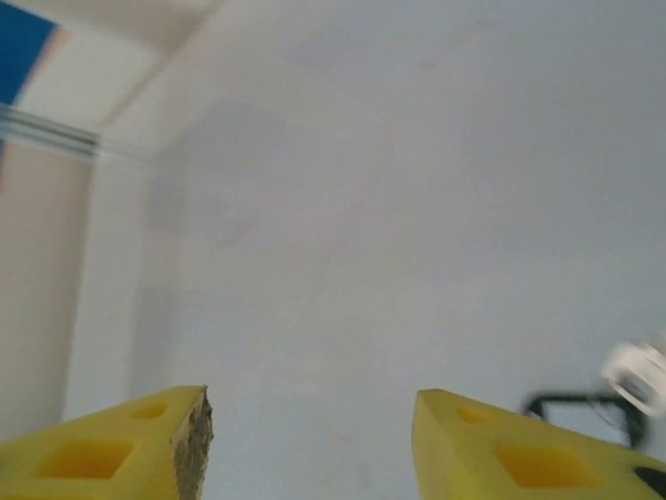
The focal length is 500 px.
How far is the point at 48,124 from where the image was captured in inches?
31.71

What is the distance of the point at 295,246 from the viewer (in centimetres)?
37.3

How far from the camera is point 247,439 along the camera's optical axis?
0.376 metres

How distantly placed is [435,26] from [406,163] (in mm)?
88

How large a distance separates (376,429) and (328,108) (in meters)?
0.226

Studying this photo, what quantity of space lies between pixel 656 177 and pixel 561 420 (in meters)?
0.107

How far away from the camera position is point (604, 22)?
0.763 feet

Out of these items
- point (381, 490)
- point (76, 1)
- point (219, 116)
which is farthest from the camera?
point (76, 1)

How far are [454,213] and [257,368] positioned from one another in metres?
0.197

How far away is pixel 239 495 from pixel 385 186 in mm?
250

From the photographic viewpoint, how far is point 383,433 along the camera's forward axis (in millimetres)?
284

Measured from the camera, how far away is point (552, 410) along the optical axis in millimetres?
220

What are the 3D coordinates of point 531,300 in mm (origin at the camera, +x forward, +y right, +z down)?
(236, 92, 23)

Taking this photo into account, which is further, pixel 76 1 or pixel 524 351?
pixel 76 1

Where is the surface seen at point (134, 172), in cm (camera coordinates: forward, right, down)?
(66.6, -27.3, -10.6)

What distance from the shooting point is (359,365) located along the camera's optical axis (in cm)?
30.7

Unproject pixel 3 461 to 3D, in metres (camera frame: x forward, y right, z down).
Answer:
(0.063, -0.043, 0.028)

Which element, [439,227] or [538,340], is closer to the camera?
[538,340]

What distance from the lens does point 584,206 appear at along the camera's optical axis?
22.6 cm

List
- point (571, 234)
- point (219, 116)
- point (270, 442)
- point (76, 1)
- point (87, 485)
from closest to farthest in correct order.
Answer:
point (87, 485) < point (571, 234) < point (270, 442) < point (219, 116) < point (76, 1)

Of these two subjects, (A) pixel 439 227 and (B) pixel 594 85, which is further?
(A) pixel 439 227

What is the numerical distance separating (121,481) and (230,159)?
0.431 metres

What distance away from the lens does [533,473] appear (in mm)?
75
